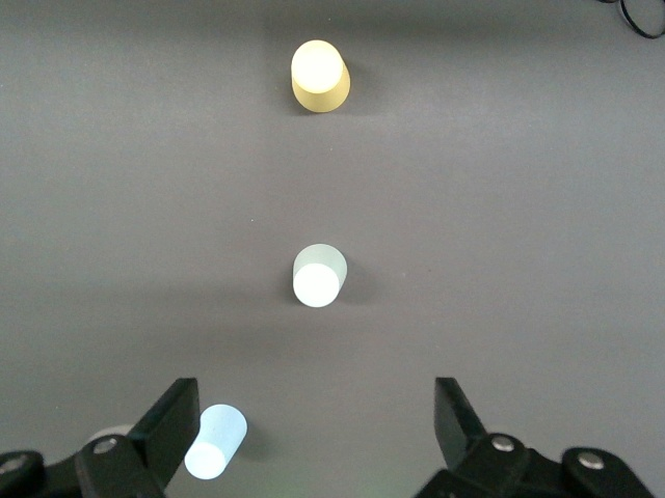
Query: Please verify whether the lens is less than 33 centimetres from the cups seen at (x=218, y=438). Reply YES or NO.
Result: NO
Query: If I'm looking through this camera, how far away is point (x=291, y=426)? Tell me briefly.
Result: Close to 62.7 centimetres.
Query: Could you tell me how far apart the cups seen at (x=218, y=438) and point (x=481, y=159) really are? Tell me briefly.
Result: Close to 52.9 centimetres.
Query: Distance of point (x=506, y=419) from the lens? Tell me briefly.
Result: 61.7 centimetres.
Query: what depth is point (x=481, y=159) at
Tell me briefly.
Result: Roughly 54.1 centimetres from the viewpoint.
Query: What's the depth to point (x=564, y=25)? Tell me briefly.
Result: 50.7 centimetres from the camera.
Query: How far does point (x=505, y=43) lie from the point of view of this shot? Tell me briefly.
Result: Approximately 51.2 centimetres.
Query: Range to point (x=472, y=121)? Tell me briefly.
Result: Point (x=472, y=121) sits about 53.2 centimetres away.
